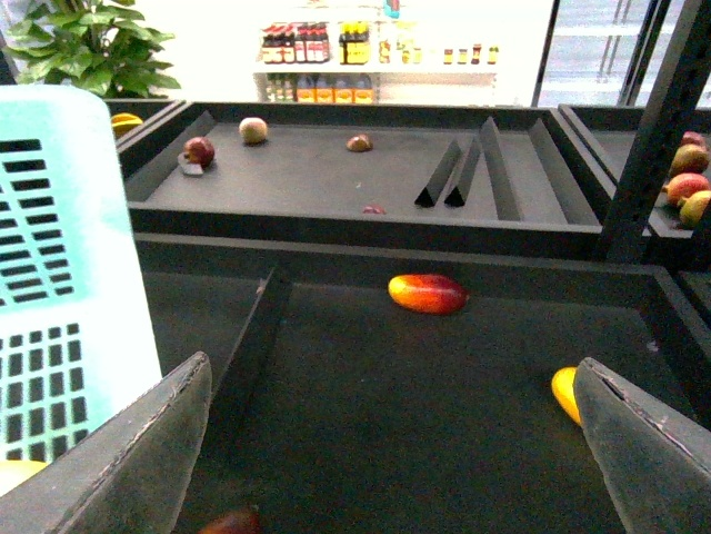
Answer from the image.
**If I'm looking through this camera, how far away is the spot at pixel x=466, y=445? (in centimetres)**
About 53.1 cm.

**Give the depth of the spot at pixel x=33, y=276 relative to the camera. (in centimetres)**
About 34.4 cm.

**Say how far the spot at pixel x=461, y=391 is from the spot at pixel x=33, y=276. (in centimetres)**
About 49.3 cm.

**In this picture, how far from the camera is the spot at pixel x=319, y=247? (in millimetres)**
About 766 mm.

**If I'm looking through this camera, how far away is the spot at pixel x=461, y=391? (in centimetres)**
About 59.4 cm.

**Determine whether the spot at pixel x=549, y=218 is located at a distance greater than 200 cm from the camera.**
No.

